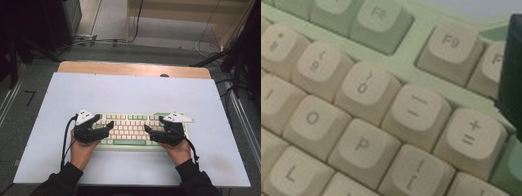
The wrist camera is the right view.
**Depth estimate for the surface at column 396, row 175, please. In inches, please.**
5.3 in

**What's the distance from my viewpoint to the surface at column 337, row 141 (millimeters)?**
144 mm

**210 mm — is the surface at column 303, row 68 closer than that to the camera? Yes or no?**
yes

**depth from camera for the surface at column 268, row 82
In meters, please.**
0.151 m

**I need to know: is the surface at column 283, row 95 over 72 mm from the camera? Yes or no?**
yes

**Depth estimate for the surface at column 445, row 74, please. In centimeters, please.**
15.4 cm

